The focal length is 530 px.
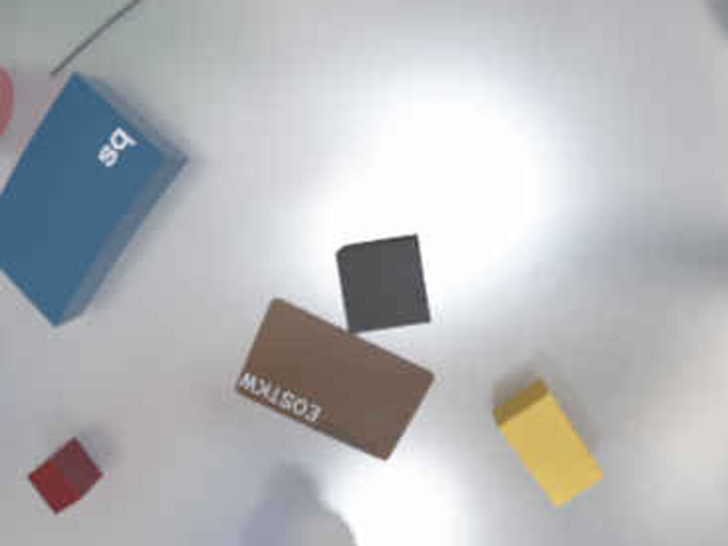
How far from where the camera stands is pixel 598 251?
0.230 meters

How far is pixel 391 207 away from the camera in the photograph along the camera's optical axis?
0.773 ft

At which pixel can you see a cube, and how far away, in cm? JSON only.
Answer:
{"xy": [383, 282], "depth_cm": 20.7}

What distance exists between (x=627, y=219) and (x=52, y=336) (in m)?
0.304

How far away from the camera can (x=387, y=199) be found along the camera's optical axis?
23.5 cm

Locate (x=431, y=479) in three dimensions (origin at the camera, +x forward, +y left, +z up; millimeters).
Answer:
(255, -34, -106)

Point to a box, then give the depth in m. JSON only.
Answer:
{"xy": [78, 197], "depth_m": 0.218}

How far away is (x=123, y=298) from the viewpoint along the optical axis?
25.3 centimetres

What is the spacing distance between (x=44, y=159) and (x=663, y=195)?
0.291m

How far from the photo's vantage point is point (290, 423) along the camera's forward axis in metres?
0.256

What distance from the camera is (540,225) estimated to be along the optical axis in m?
0.231

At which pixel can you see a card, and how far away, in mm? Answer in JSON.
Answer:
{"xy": [332, 380], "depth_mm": 250}

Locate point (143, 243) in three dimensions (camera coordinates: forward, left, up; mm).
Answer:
(247, 109, 18)

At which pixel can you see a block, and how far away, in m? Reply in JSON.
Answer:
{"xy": [546, 443], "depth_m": 0.226}

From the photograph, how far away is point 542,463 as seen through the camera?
0.746 feet

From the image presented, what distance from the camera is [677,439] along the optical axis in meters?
0.241
